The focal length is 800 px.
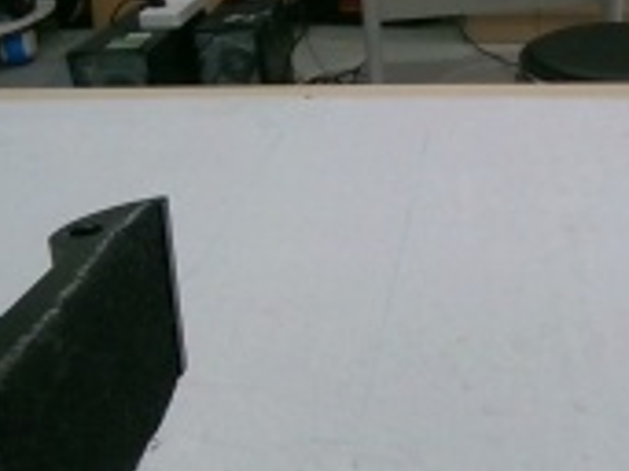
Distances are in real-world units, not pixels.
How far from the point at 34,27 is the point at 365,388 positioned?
3276 mm

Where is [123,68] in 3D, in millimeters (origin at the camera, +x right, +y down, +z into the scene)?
(-377, -337, 1650)

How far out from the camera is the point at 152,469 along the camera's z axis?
20.9 cm

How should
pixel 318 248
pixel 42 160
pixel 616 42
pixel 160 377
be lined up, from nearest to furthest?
pixel 160 377 → pixel 318 248 → pixel 42 160 → pixel 616 42

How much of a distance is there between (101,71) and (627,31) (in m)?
1.017

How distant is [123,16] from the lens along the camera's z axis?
1847 millimetres

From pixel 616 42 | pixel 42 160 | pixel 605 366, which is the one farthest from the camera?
pixel 616 42

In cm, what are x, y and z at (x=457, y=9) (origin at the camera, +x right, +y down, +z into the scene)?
(35.1, -55.2, 190.7)

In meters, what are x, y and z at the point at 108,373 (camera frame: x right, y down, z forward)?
(-0.021, 0.014, 0.086)

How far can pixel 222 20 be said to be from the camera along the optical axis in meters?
1.837

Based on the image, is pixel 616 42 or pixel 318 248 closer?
pixel 318 248

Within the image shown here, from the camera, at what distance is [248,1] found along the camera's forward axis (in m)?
1.966

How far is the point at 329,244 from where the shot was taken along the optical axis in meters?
0.298

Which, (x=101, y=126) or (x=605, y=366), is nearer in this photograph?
(x=605, y=366)

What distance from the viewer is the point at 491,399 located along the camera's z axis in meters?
0.214

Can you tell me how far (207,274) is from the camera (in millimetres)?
289

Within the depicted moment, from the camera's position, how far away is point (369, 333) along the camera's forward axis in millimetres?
247

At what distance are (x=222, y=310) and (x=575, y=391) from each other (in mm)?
116

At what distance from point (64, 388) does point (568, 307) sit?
19.8cm

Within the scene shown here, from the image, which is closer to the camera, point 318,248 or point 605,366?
point 605,366

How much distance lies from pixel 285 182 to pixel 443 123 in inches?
3.60

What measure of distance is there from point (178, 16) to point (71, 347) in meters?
1.759

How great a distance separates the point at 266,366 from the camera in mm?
239
